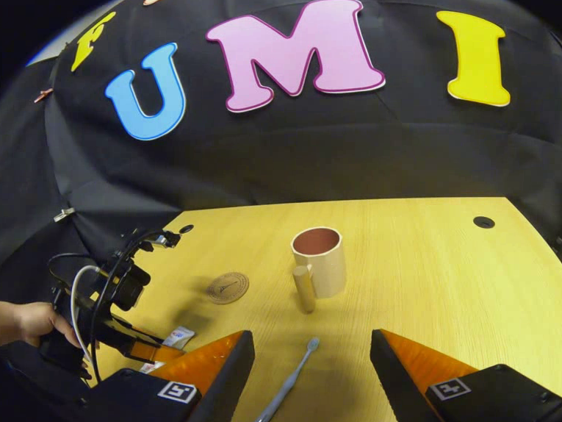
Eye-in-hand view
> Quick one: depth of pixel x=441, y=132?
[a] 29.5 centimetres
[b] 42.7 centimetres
[b] 42.7 centimetres
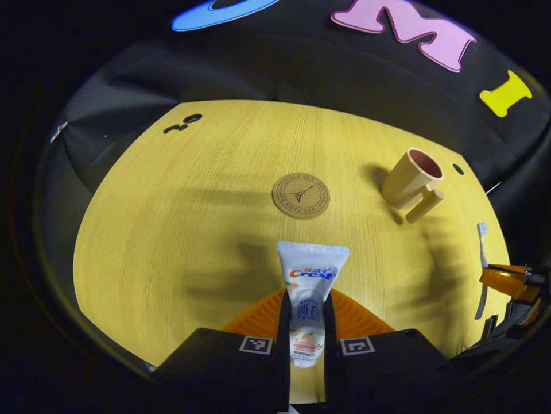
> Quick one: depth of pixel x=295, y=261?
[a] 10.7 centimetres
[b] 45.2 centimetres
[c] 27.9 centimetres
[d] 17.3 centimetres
[a] 10.7 centimetres
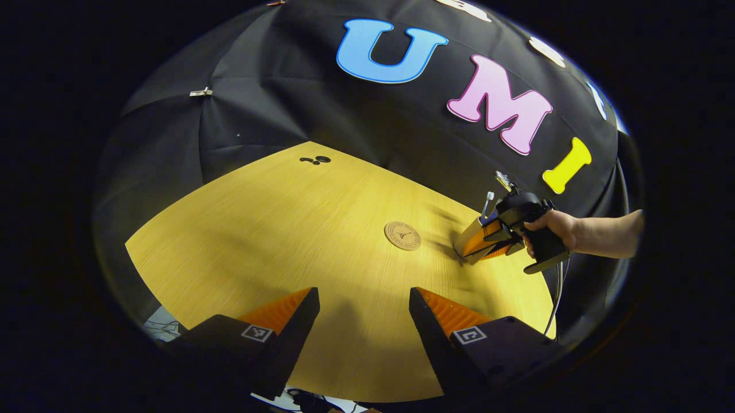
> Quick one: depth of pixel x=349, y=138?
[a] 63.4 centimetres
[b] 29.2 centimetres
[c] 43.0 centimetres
[a] 63.4 centimetres
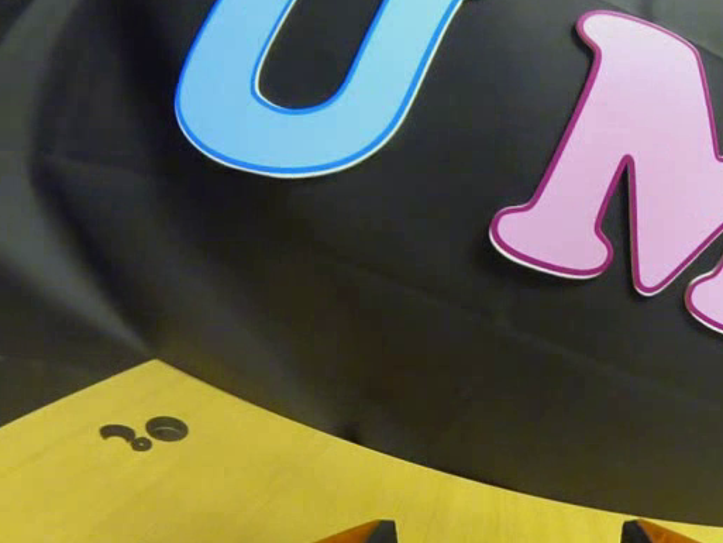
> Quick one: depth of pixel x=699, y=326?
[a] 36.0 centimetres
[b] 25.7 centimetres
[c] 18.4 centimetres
[a] 36.0 centimetres
